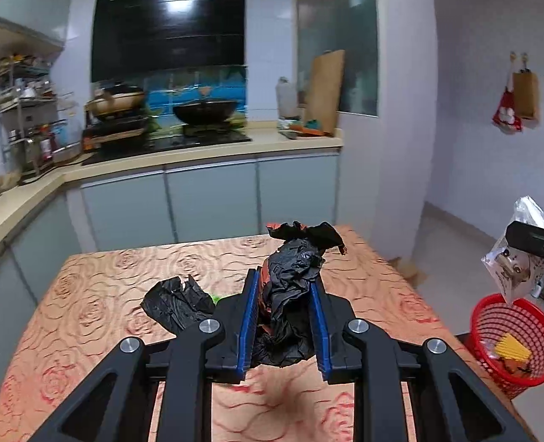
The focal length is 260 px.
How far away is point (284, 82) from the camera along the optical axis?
1.379 m

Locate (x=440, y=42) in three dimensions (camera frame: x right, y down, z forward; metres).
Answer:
(1.461, -1.560, 1.503)

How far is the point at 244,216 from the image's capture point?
42.49 inches

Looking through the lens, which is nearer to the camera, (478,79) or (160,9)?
(160,9)

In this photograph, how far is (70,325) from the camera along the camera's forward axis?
0.288 metres

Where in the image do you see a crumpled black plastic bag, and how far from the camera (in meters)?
(289,305), 0.103 meters

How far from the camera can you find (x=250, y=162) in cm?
99.3

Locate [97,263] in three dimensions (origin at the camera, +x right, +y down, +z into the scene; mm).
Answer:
(-357, 89, 438)

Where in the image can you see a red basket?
[534, 360]

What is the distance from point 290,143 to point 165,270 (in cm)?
75.5

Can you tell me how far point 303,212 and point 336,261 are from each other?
72.8cm

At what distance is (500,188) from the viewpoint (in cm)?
139.0

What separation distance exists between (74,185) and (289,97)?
3.921 feet

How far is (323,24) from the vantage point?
1000 mm

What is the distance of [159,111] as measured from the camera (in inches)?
49.61

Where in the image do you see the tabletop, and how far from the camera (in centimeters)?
(83, 314), 31.5 centimeters

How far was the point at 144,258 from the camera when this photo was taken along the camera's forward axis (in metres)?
0.463

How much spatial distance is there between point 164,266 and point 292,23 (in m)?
1.546

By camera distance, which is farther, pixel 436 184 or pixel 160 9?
pixel 436 184

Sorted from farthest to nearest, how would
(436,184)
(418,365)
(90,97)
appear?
(436,184) → (90,97) → (418,365)
